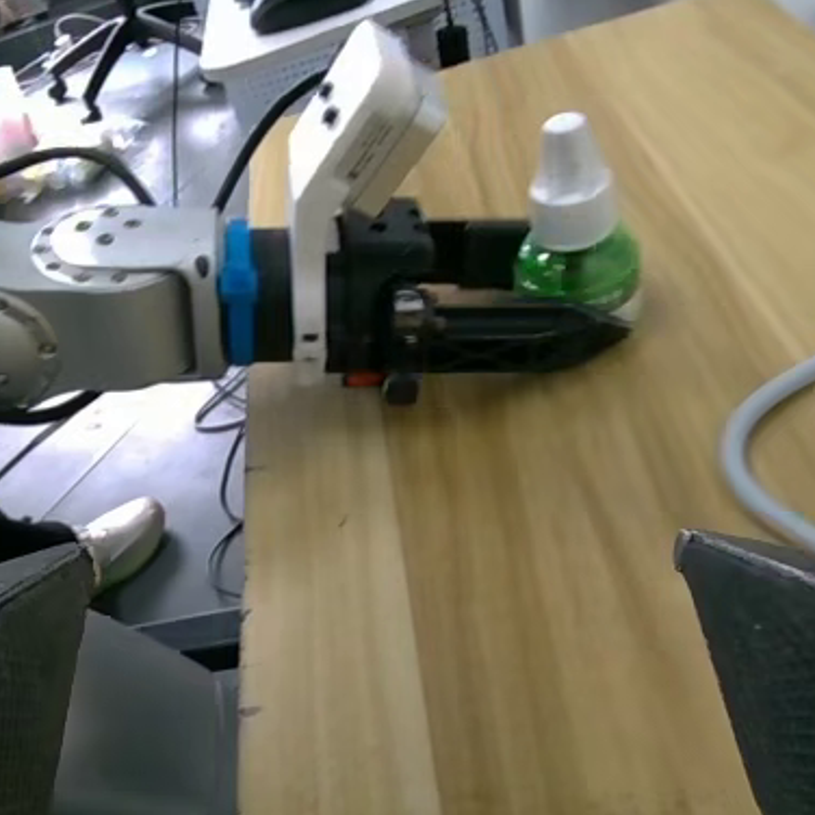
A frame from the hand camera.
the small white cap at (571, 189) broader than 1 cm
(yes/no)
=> Yes
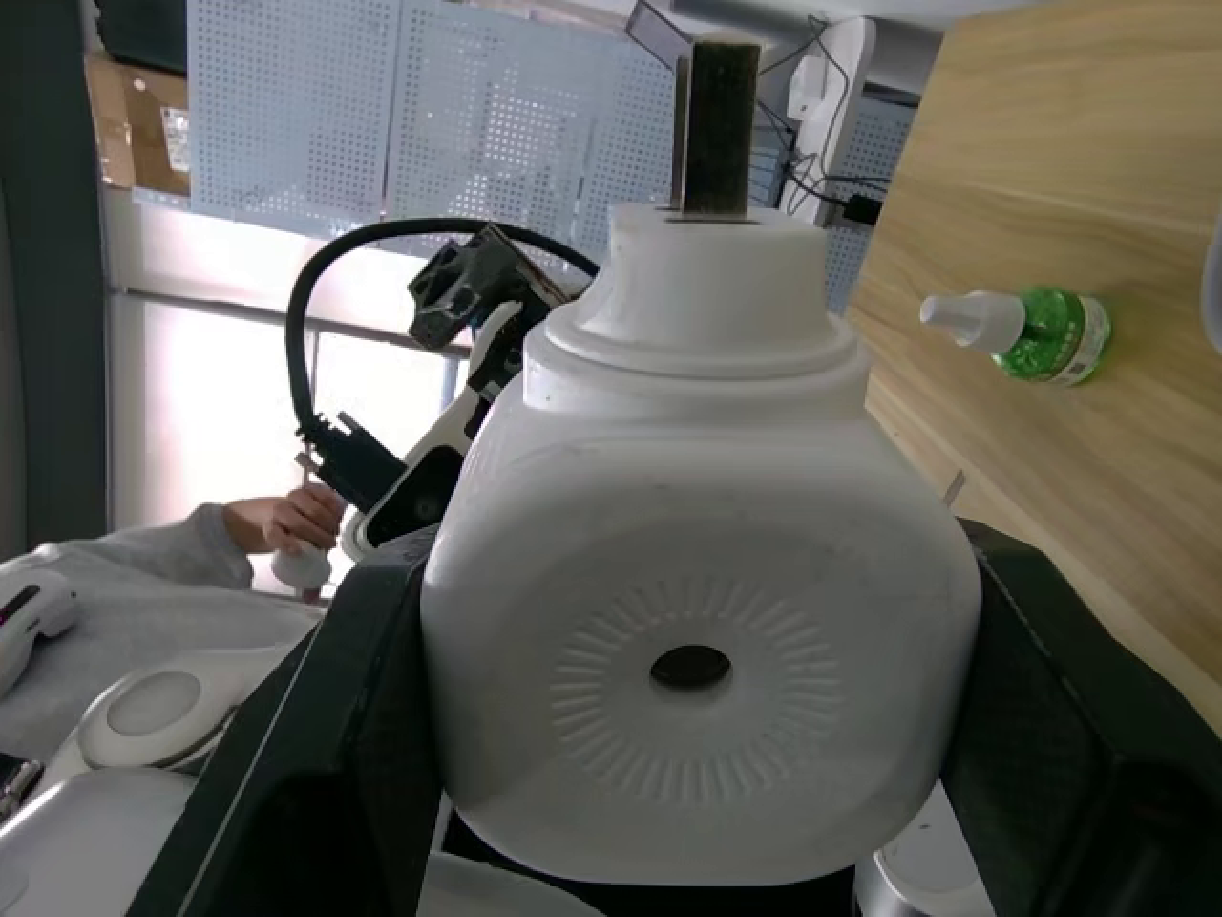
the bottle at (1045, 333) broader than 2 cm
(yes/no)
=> Yes
